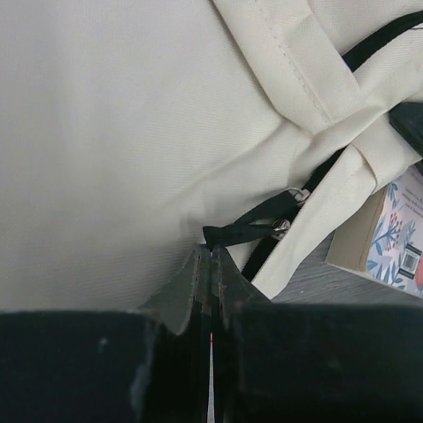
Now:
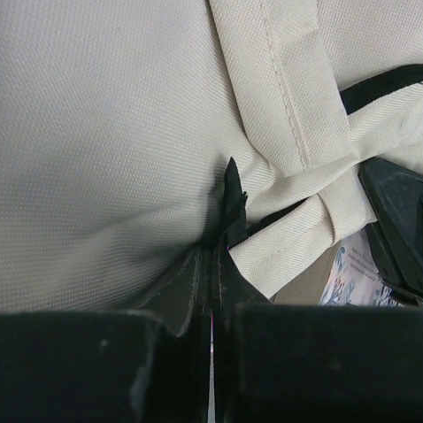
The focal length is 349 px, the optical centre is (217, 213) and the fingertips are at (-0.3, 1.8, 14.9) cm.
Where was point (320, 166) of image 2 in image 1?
[343, 120]
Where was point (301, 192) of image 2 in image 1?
[335, 144]
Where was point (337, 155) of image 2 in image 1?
[354, 108]
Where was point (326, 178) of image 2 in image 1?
[355, 129]
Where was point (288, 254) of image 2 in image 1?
[337, 200]
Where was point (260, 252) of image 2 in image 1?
[313, 198]
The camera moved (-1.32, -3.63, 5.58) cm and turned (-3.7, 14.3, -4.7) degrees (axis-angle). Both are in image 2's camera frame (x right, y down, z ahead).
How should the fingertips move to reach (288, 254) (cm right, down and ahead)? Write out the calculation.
Match in image 1: (337, 200)
Lens distortion: small
With the camera's turn undone = (337, 200) rotated by (3.7, -14.3, 4.7) degrees = (247, 184)
Shift in y = 184 - 254 = -70 px
Pixels from centre = 184 - 213 = -29 px
Depth = (focal length × move down - pixels from centre × move ahead) / shift = (349 × (-3.63) - (-29) × 5.58) / (-70) = (-1266.87 - (-161.82)) / (-70) = -1105.05 / (-70) = 15.8 cm
Right of the camera = (x - centre x) × depth / focal length = (288 - 217) × 15.8 / 349 = 3.2 cm
Down from the camera = (y - centre y) × depth / focal length = (254 - 213) × 15.8 / 349 = 1.9 cm
Offset = (right, down, depth) - fingertips = (3.2, 1.9, 15.8) - (-0.3, 1.8, 14.9) = (3.5, 0.1, 0.9) cm
Between the fingers? maybe
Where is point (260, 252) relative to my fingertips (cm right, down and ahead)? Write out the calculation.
Match in image 1: (313, 198)
Lens distortion: small
With the camera's turn undone = (313, 198) rotated by (3.7, -14.3, 4.7) degrees = (226, 180)
Shift in y = 180 - 252 = -72 px
Pixels from centre = 180 - 213 = -33 px
Depth = (focal length × move down - pixels from centre × move ahead) / shift = (349 × (-3.63) - (-33) × 5.58) / (-72) = (-1266.87 - (-184.14)) / (-72) = -1082.73 / (-72) = 15.0 cm
Right of the camera = (x - centre x) × depth / focal length = (260 - 217) × 15.0 / 349 = 1.8 cm
Down from the camera = (y - centre y) × depth / focal length = (252 - 213) × 15.0 / 349 = 1.7 cm
Offset = (right, down, depth) - fingertips = (1.8, 1.7, 15.0) - (-0.3, 1.8, 14.9) = (2.1, -0.1, 0.1) cm
Between the fingers? maybe
